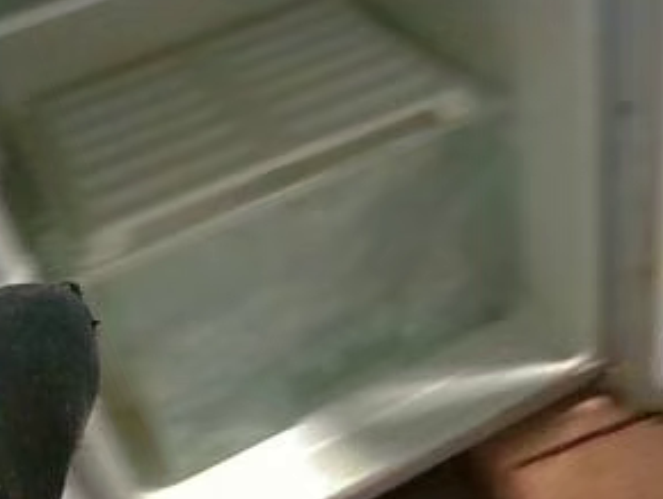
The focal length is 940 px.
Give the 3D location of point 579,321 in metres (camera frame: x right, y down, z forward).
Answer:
(0.206, 0.061, 0.775)

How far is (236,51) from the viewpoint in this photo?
0.825 m

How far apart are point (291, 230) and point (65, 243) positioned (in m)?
0.163

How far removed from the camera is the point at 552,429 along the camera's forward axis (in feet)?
2.627

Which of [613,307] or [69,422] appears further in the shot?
[613,307]

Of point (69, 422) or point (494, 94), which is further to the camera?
point (494, 94)

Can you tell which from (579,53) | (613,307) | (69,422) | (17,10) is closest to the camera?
(69,422)

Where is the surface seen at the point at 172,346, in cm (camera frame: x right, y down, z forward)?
(-12.0, 7.4, 70.1)

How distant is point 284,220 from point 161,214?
9.3 centimetres

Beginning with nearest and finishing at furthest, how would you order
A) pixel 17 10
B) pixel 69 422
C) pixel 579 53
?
pixel 69 422
pixel 17 10
pixel 579 53

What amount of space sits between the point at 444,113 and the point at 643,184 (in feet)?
0.501

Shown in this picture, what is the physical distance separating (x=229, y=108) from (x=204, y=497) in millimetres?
315

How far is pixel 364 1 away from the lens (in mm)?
851

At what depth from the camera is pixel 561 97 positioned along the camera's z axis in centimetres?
66.8

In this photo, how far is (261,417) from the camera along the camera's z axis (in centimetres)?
78.0

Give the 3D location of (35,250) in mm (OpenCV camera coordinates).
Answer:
(-203, 1, 638)

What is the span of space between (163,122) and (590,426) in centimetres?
44.2

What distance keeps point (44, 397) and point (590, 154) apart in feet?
1.925

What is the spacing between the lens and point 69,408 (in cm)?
9.6

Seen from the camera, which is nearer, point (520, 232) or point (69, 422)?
point (69, 422)

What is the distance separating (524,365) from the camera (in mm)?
800

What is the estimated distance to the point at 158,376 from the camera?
0.710 metres

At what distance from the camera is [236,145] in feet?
2.276
